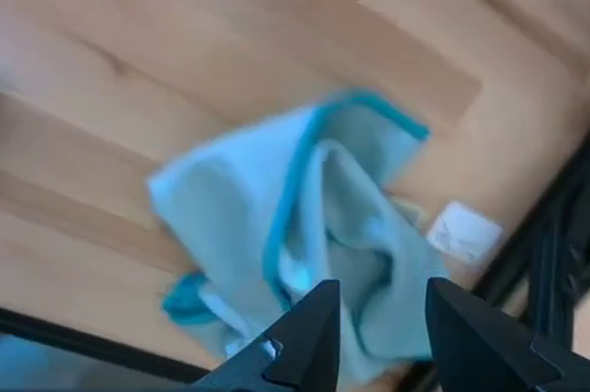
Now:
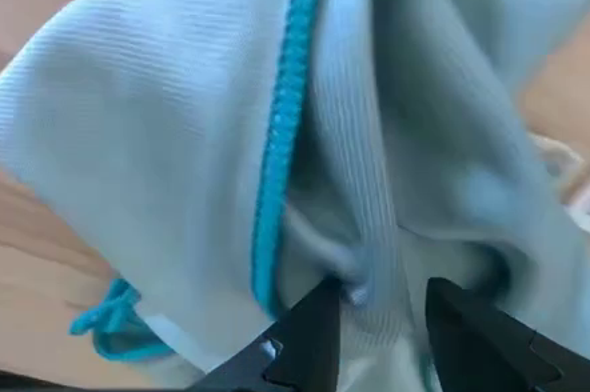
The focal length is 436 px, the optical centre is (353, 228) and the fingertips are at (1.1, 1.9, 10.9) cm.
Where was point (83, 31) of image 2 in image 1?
[207, 161]
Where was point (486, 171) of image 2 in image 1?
[374, 219]
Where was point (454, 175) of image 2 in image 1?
[360, 218]
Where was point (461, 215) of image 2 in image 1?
[363, 235]
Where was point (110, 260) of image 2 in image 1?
[198, 262]
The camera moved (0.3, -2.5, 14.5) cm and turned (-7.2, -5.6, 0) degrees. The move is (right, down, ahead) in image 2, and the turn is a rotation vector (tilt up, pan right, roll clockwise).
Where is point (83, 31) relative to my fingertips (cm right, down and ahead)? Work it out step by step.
Same point in image 1: (207, 161)
Lens distortion: small
Corrected for the turn = (207, 161) rotated by (7.2, 5.6, 0) degrees = (250, 106)
Disparity in x = 250 - 83 = 167 px
Pixels from centre = 250 - 353 = -103 px
Depth = (focal length * move right - pixels from centre * move ahead) / disparity = (436 * 0.3 - (-103) * 14.5) / 167 = (130.8 - (-1493.5)) / 167 = 1624.3 / 167 = 9.7 cm
Right of the camera = (x - centre x) * depth / focal length = (83 - 353) * 9.7 / 436 = -6.0 cm
Down from the camera = (y - centre y) * depth / focal length = (31 - 228) * 9.7 / 436 = -4.4 cm
From the fingertips = (right, down, depth) - fingertips = (-6.0, -4.4, 9.7) - (1.1, 1.9, 10.9) = (-7.1, -6.3, -1.2) cm
Between the fingers? no
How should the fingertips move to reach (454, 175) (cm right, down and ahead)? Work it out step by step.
Same point in image 1: (360, 218)
Lens distortion: small
Corrected for the turn = (360, 218) rotated by (7.2, 5.6, 0) degrees = (403, 162)
Disparity in x = 403 - 454 = -51 px
Pixels from centre = 403 - 353 = 50 px
Depth = (focal length * move right - pixels from centre * move ahead) / disparity = (436 * 0.3 - 50 * 14.5) / (-51) = (130.8 - 725) / (-51) = -594.2 / (-51) = 11.7 cm
Right of the camera = (x - centre x) * depth / focal length = (454 - 353) * 11.7 / 436 = 2.7 cm
Down from the camera = (y - centre y) * depth / focal length = (175 - 228) * 11.7 / 436 = -1.4 cm
From the fingertips = (right, down, depth) - fingertips = (2.7, -1.4, 11.7) - (1.1, 1.9, 10.9) = (1.6, -3.3, 0.8) cm
Between the fingers? no
